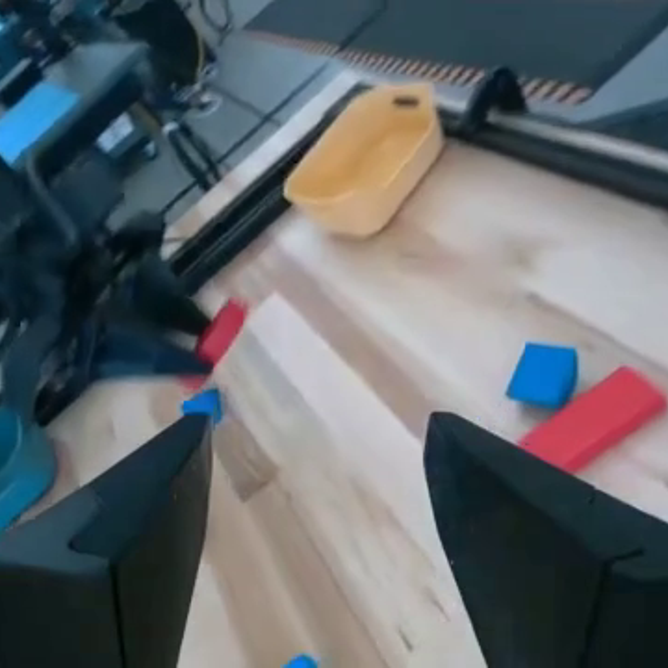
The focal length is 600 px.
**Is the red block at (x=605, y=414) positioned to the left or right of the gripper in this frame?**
right

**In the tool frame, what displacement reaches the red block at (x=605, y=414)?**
right by 17.7 centimetres, then down by 9.9 centimetres, then forward by 20.0 centimetres

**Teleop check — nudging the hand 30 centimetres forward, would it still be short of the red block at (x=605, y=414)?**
no

